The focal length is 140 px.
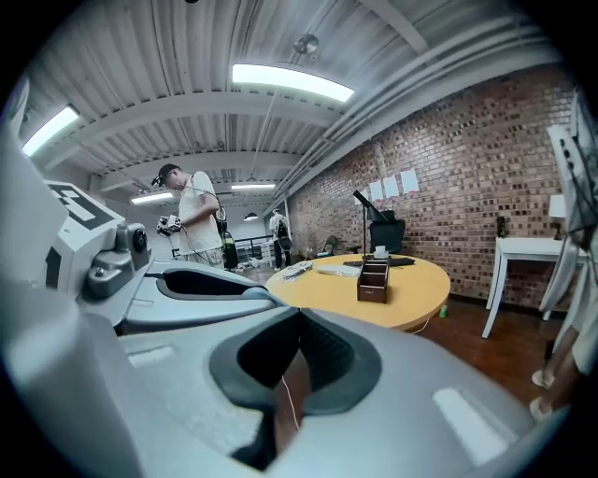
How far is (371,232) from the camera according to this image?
1828 mm

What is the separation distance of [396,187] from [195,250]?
2529 mm

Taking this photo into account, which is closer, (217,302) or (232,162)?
(217,302)

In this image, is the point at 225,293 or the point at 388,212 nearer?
the point at 225,293

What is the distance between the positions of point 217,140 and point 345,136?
8.468ft

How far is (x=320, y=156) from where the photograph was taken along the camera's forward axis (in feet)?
9.541

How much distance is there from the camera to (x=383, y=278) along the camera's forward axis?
452 millimetres

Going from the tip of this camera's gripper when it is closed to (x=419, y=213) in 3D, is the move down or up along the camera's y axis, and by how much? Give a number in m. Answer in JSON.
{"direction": "up", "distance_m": 0.373}

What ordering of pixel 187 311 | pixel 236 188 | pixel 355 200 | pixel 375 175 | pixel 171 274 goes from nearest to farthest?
pixel 187 311
pixel 171 274
pixel 375 175
pixel 355 200
pixel 236 188

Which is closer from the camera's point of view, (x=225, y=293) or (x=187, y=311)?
(x=187, y=311)

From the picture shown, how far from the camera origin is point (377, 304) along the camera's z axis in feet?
1.364

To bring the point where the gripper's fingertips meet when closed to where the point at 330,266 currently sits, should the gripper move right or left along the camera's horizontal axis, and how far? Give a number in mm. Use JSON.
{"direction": "right", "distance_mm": 200}

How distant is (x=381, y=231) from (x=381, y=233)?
0.037 m

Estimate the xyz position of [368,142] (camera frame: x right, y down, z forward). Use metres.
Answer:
(1.160, -1.624, 1.998)

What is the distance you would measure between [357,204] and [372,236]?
3.022ft

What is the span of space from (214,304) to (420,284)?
2.304 feet

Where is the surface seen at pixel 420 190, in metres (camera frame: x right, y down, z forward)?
(1.553, -0.603, 1.445)

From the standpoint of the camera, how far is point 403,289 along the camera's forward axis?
0.467 metres

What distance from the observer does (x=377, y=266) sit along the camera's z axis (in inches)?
20.15

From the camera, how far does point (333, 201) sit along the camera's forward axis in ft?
10.215

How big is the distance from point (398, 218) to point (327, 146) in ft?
6.299

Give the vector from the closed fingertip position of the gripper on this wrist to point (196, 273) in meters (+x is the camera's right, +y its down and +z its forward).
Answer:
(-0.087, -0.021, 0.003)

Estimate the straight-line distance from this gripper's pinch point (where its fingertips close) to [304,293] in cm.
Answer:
53.3

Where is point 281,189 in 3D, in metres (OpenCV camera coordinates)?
(-0.655, -1.707, 4.775)

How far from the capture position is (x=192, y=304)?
0.226ft

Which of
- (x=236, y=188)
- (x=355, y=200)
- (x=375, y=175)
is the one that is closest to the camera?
(x=375, y=175)

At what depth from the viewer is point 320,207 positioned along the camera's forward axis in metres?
3.617
